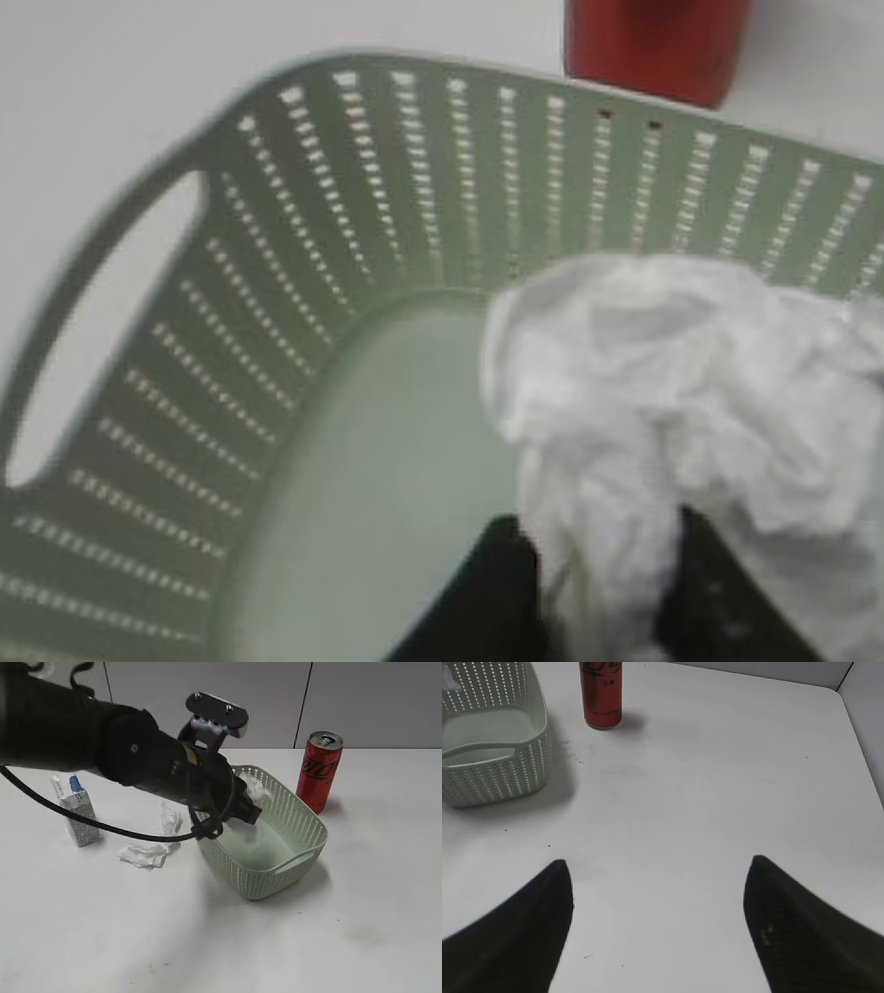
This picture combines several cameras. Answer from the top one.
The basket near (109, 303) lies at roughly 0.283 meters from the camera.
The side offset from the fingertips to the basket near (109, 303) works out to 0.132 meters to the left.
